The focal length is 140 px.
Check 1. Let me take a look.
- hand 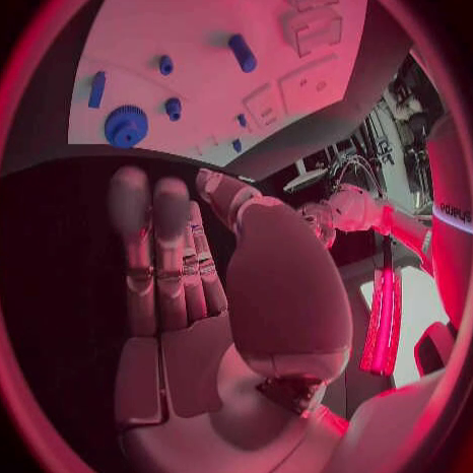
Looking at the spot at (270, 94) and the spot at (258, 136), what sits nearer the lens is the spot at (270, 94).
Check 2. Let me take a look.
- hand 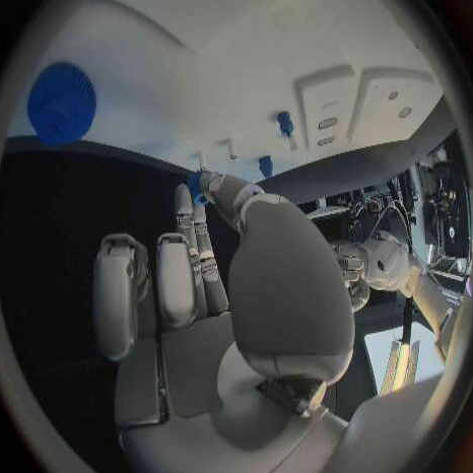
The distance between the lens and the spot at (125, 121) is three inches.
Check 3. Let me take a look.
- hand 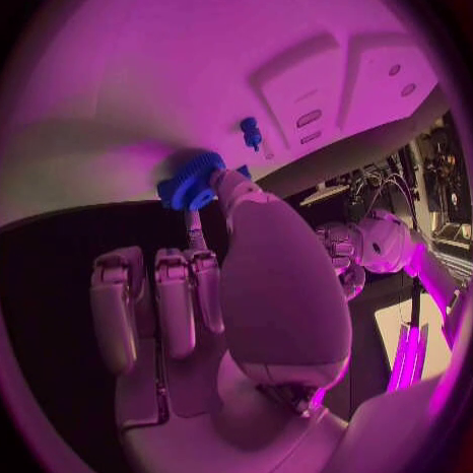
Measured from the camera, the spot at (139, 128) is two inches away.
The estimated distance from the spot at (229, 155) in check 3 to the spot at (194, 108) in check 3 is three inches.
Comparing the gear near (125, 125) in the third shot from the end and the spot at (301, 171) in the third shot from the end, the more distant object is the spot at (301, 171) in the third shot from the end.
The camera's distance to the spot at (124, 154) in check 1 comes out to seven inches.
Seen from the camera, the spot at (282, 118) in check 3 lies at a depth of three inches.
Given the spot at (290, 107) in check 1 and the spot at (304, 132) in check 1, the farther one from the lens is the spot at (304, 132) in check 1.
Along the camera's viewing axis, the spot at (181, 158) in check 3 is four inches out.
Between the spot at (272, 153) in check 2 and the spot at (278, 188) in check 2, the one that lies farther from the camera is the spot at (278, 188) in check 2.
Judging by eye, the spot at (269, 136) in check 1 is thirteen inches from the camera.
